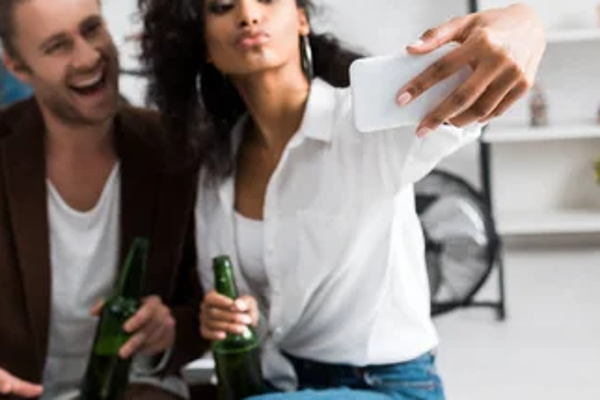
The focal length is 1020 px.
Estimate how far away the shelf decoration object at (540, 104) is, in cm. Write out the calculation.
Edge pixels: (537, 82), (538, 127)
Actual span ≈ 18.2 cm
Span in pixels = sqrt((538 - 537)^2 + (127 - 82)^2) = 45 px
Depth = focal length * actual span / span in pixels = 1020 * 18.2 / 45 = 412.5 cm
